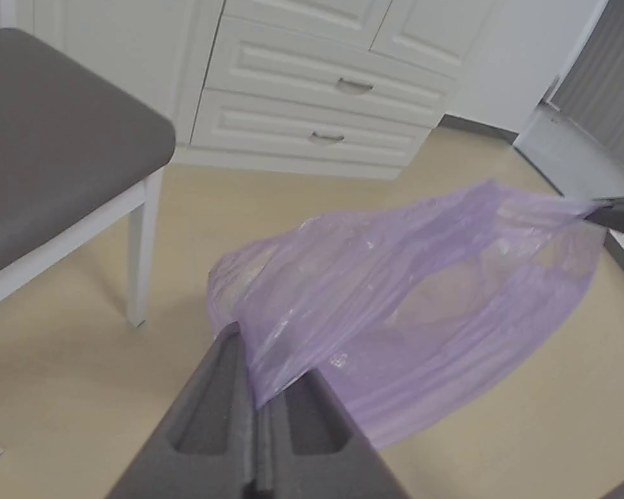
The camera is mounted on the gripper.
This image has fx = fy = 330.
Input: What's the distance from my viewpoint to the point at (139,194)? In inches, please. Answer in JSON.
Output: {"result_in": 12.5}
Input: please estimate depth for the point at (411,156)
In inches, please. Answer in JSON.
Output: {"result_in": 46.2}
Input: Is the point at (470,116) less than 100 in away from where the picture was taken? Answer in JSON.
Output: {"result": true}
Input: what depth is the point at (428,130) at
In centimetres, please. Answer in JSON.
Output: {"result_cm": 108.9}
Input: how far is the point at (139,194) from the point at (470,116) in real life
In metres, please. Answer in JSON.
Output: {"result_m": 2.167}
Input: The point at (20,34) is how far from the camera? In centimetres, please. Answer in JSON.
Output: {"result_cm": 27.1}
